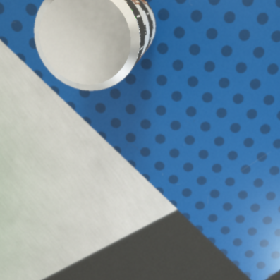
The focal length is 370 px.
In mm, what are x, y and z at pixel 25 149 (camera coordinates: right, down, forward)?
(-107, 9, 361)

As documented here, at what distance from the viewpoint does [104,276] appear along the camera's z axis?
1369 mm

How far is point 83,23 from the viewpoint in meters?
0.18

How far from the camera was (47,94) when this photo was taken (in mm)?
340

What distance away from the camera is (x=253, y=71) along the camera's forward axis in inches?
12.25

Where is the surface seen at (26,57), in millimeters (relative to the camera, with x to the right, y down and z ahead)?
(-97, -71, 328)

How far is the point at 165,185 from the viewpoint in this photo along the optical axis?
357mm

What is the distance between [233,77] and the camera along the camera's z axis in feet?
1.03

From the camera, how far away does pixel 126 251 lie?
132.3 cm

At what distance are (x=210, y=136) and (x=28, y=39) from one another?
0.586 feet

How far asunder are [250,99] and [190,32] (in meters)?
0.08

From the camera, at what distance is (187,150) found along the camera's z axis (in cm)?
34.2

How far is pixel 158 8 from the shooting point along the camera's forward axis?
30.2cm

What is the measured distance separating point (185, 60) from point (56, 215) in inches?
7.93

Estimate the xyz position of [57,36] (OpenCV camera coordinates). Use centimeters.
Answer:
(-4.0, -5.1, 18.6)
